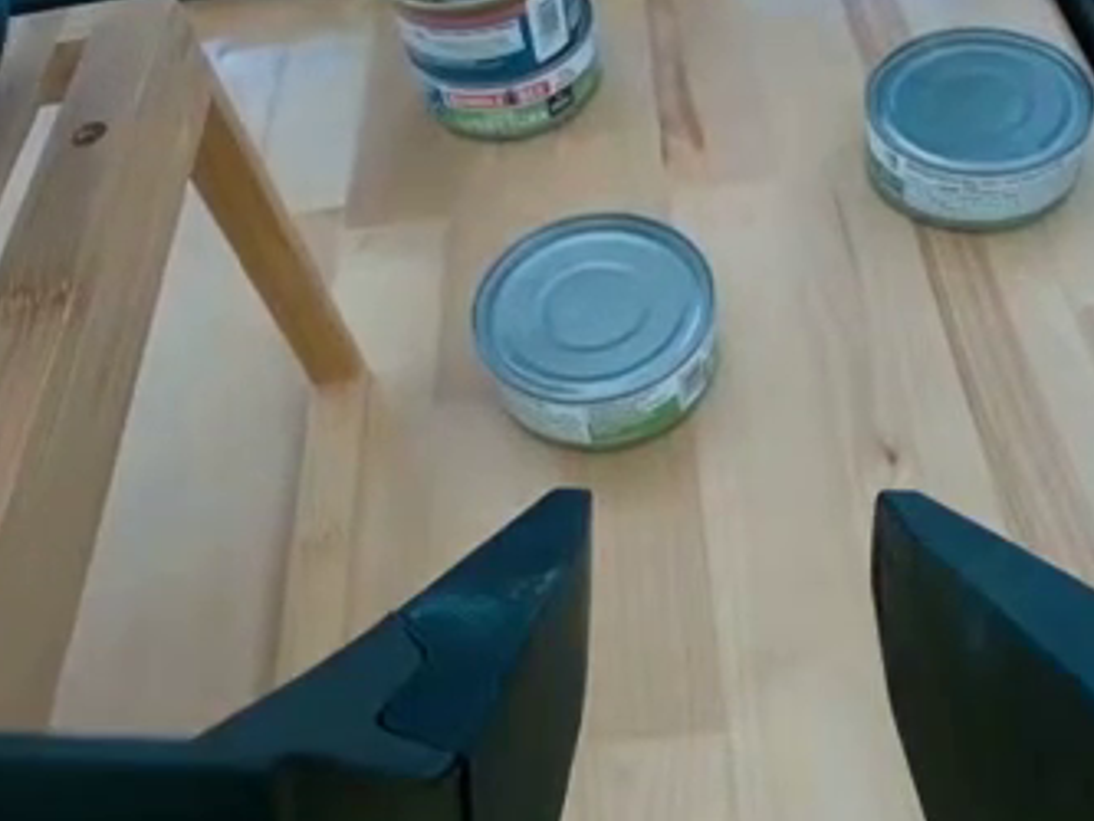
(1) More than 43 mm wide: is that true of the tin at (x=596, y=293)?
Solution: Yes.
